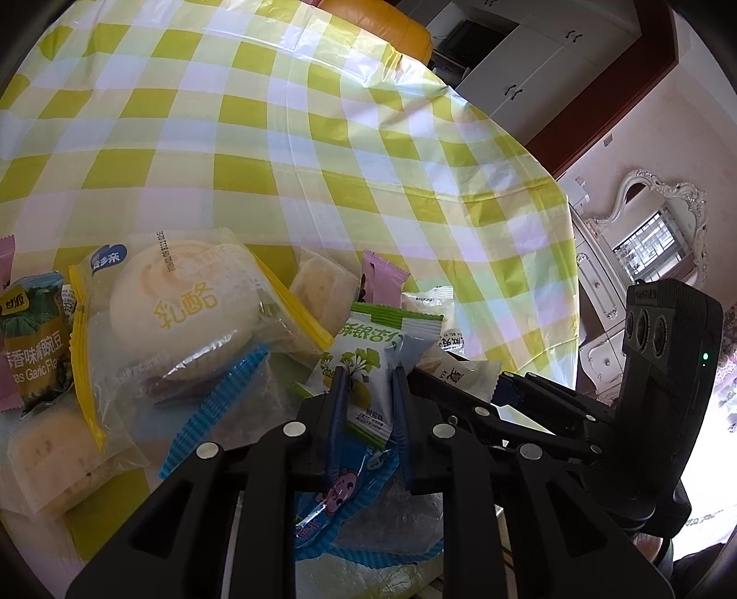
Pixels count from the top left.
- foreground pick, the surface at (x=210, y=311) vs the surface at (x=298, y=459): surface at (x=298, y=459)
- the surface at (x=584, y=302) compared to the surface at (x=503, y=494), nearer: surface at (x=503, y=494)
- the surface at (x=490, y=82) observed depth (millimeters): 1469
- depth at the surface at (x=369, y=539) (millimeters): 88
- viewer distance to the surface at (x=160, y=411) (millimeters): 95
